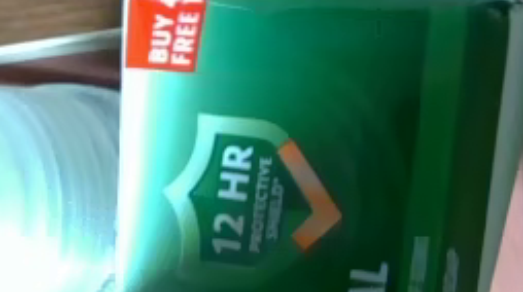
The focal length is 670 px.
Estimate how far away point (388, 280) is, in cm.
7.7
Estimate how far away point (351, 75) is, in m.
0.078
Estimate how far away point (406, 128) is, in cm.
7.7
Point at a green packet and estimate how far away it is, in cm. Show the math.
Pixel: (326, 95)
Endpoints: (118, 243), (495, 253)
Size in the image = √((495 - 118)² + (253 - 243)²) = 377 px
Real size ≈ 4.6 cm
Distance from the camera = focal length · real size / size in the image = 670 · 4.6 / 377 = 8.2 cm
